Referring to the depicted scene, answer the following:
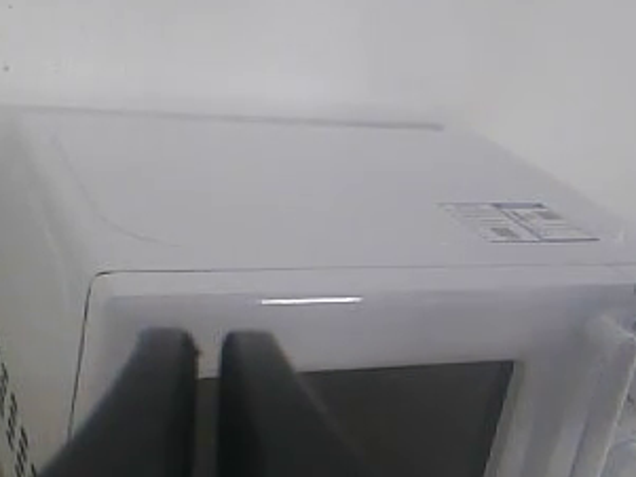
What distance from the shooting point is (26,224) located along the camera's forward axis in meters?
0.696

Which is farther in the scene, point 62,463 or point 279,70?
point 279,70

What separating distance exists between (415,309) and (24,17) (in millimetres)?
360

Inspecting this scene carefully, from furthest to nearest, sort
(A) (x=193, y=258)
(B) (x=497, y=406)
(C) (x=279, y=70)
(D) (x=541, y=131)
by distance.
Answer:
(D) (x=541, y=131), (C) (x=279, y=70), (B) (x=497, y=406), (A) (x=193, y=258)

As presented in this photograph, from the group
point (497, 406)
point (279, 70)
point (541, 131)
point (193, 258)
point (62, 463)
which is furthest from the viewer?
point (541, 131)

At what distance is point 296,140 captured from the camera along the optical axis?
2.731 ft

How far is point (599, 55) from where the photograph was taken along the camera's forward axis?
0.972m

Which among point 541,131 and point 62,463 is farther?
point 541,131

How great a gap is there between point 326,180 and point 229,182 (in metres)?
0.081

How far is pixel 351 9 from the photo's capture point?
847mm

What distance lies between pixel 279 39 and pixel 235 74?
46 millimetres

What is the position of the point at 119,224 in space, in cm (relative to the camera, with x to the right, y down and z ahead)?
(-11.9, -0.8, 61.6)

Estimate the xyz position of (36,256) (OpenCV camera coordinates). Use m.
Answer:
(-0.181, 0.012, 0.661)

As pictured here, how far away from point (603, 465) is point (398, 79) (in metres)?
0.357

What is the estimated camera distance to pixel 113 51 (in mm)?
780

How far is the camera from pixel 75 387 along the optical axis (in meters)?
0.573

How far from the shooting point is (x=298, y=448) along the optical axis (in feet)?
0.285

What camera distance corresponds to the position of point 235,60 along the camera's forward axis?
82.6 cm

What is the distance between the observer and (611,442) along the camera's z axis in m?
0.721

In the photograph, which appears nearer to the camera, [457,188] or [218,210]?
[218,210]

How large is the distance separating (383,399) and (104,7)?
1.161 ft

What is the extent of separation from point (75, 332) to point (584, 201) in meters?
0.423

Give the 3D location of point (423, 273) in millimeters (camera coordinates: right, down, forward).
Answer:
(63, 21, 639)
